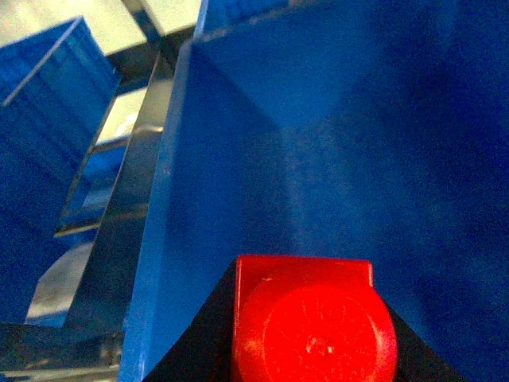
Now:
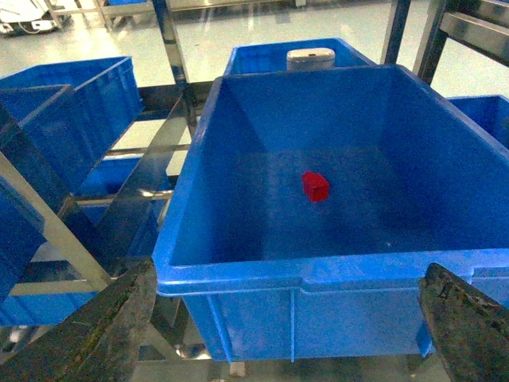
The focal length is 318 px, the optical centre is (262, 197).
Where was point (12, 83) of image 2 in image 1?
out of view
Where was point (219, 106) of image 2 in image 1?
[188, 102]
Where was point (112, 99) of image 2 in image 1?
[73, 86]
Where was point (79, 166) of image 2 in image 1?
[50, 197]
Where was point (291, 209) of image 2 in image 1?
[326, 228]
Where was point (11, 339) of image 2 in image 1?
hidden
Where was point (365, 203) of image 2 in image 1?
[437, 202]
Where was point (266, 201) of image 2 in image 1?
[288, 217]
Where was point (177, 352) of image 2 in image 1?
hidden
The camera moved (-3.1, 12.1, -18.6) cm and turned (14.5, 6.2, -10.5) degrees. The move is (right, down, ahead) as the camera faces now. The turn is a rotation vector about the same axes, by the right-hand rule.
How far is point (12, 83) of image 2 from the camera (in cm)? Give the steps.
Match in image 1: out of view, so can't triangulate
Estimated depth ~ 88.3 cm
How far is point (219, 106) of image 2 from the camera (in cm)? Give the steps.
Match in image 1: (188, 102)
Lens distortion: small
With the camera's turn undone = (188, 102) rotated by (-14.5, -6.2, 10.5) degrees = (166, 169)
Shift in y = 169 - 106 = 63 px
Pixels from centre = 169 - 197 = -28 px
Depth = (focal length * move down - pixels from centre * move ahead) / shift = (318 * 12.1 - (-28) * (-18.6)) / 63 = (3847.8 - 520.8) / 63 = 3327 / 63 = 52.8 cm
